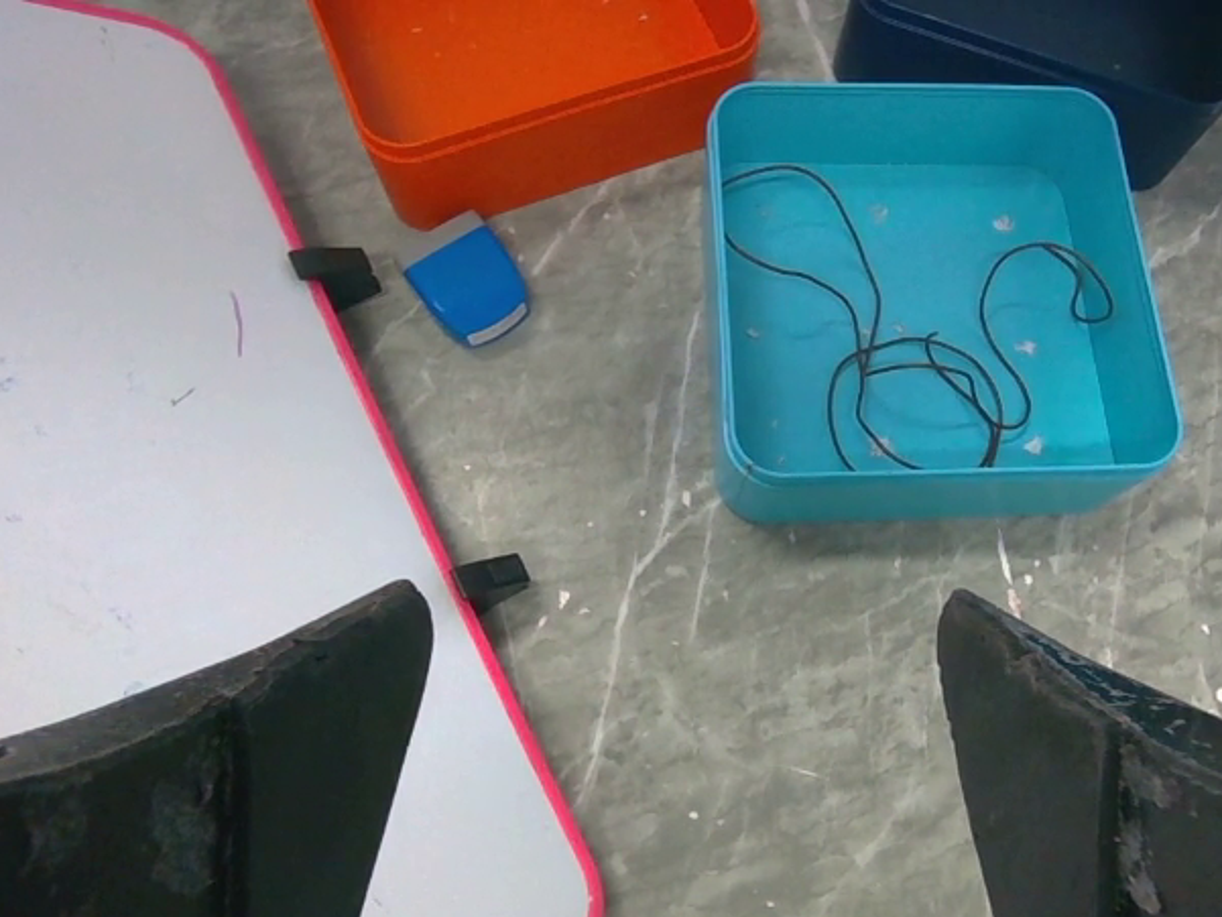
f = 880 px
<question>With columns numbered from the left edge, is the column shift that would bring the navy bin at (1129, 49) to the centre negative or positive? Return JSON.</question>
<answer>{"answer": "negative"}</answer>
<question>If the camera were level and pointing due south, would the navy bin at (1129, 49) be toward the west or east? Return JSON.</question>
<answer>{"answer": "west"}</answer>
